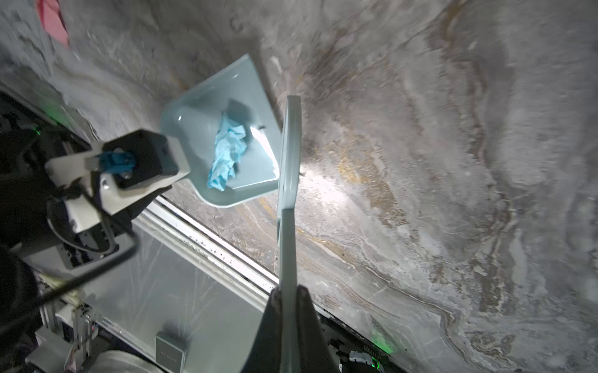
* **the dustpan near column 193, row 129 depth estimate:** 24.1cm
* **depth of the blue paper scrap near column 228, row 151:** 22.5cm
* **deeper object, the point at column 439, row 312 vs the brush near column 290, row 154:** The point at column 439, row 312
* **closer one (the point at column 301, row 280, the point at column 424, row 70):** The point at column 424, row 70
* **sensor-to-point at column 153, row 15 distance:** 21.8cm
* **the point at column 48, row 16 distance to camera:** 24.7cm
